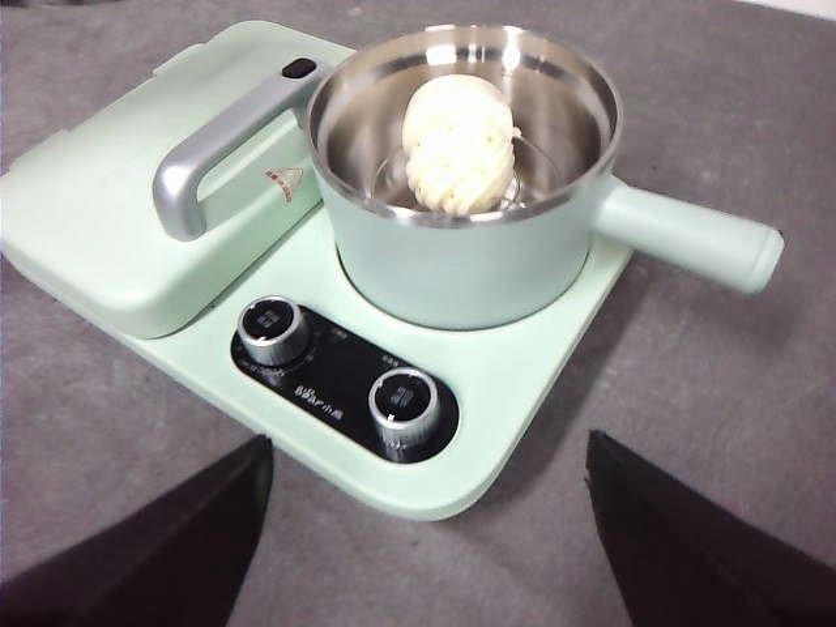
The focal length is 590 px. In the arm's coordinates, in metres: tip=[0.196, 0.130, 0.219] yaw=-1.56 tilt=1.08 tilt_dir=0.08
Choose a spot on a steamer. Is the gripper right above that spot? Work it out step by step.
Steamer: pixel (457, 274)
Where the gripper would land: below the image
Offset right in the image ≈ 0.003 m
Offset up in the image ≈ 0.140 m
Image right, in the arm's axes = (cos(yaw), sin(yaw)) = (cos(-1.56), sin(-1.56)) = (0.011, -1.000)
Image up, in the arm's axes = (-sin(yaw), cos(yaw)) = (1.000, 0.011)
Move = offset right × image right + offset up × image up = 0.003 × (0.011, -1.000) + 0.140 × (1.000, 0.011) = (0.140, -0.001) m
Target = tip + move = (0.196, 0.130) + (0.140, -0.001) = (0.336, 0.129) m
Distance to move = √(0.140² + (-0.001)²) = 0.140 m
Lined up (within 0.02 m)? 0.140 ≥ 0.02, so no
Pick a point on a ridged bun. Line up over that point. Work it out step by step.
Ridged bun: pixel (457, 145)
Where the gripper would land: below the image
Offset right in the image ≈ 0.006 m
Offset up in the image ≈ 0.202 m
Image right, in the arm's axes = (cos(yaw), sin(yaw)) = (cos(-1.56), sin(-1.56)) = (0.011, -1.000)
Image up, in the arm's axes = (-sin(yaw), cos(yaw)) = (1.000, 0.011)
Move = offset right × image right + offset up × image up = 0.006 × (0.011, -1.000) + 0.202 × (1.000, 0.011) = (0.202, -0.004) m
Target = tip + move = (0.196, 0.130) + (0.202, -0.004) = (0.398, 0.126) m
Distance to move = √(0.202² + (-0.004)²) = 0.202 m
Lined up before moving (within 0.02 m)? 0.202 ≥ 0.02, so no
